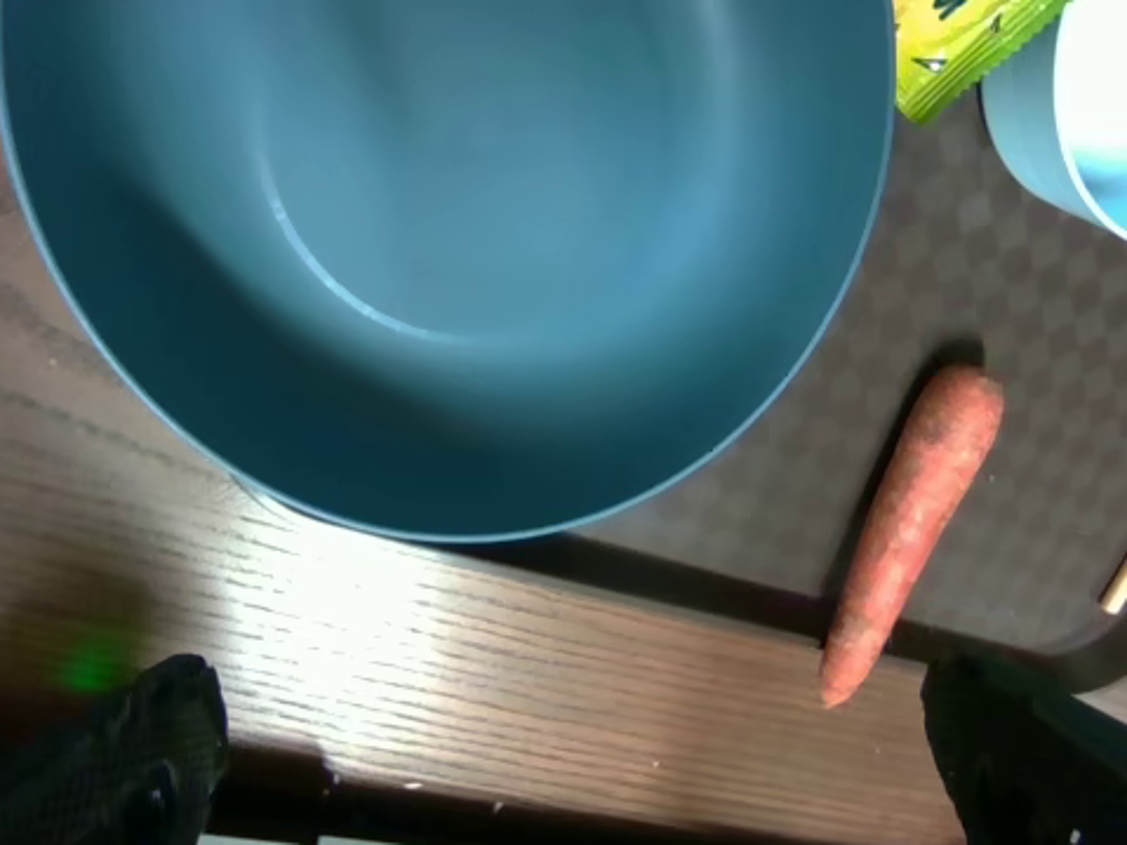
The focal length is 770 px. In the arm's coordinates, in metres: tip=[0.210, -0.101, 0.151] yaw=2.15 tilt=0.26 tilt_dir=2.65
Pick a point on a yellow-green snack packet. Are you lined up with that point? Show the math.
Yellow-green snack packet: pixel (963, 36)
Spot straight below the gripper: (456, 380)
Error right in the image: about 0.136 m
Error up in the image: about 0.096 m
Image right, in the arm's axes = (cos(yaw), sin(yaw)) = (cos(2.15), sin(2.15)) = (-0.547, 0.837)
Image up, in the arm's axes = (-sin(yaw), cos(yaw)) = (-0.837, -0.547)
Move = error right * image right + error up * image up = 0.136 * (-0.547, 0.837) + 0.096 * (-0.837, -0.547) = (-0.155, 0.061) m
Goal = tip + move = (0.210, -0.101) + (-0.155, 0.061) = (0.055, -0.040) m
Length of the move = sqrt((-0.155)^2 + 0.061^2) = 0.167 m
Lined up (within 0.02 m)? 0.167 >= 0.02, so no
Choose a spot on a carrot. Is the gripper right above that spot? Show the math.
Carrot: pixel (951, 427)
Spot straight below the gripper: (456, 380)
Error right in the image: about 0.165 m
Error up in the image: about -0.021 m
Image right, in the arm's axes = (cos(yaw), sin(yaw)) = (cos(2.15), sin(2.15)) = (-0.547, 0.837)
Image up, in the arm's axes = (-sin(yaw), cos(yaw)) = (-0.837, -0.547)
Move = error right * image right + error up * image up = 0.165 * (-0.547, 0.837) + (-0.021) * (-0.837, -0.547) = (-0.073, 0.150) m
Goal = tip + move = (0.210, -0.101) + (-0.073, 0.150) = (0.137, 0.049) m
Length of the move = sqrt((-0.073)^2 + 0.150^2) = 0.167 m
Lined up (within 0.02 m)? 0.167 >= 0.02, so no
